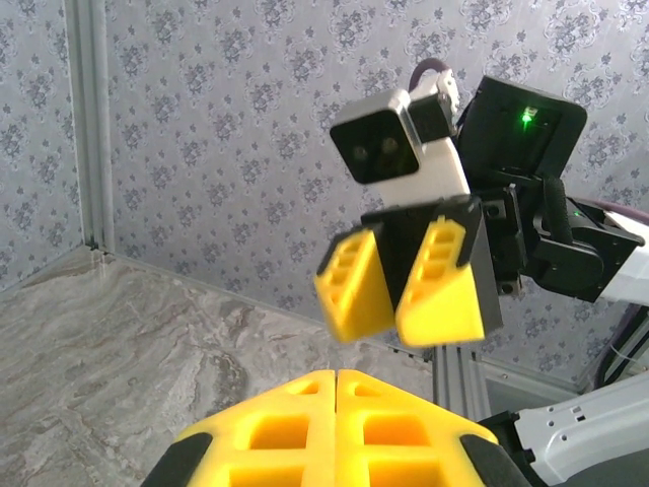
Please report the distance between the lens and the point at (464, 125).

256 mm.

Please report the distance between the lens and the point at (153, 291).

715 mm.

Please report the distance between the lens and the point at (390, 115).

196 mm.

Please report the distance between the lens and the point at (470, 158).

258 mm.

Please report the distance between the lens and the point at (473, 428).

65 mm.

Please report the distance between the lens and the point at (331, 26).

580 mm.

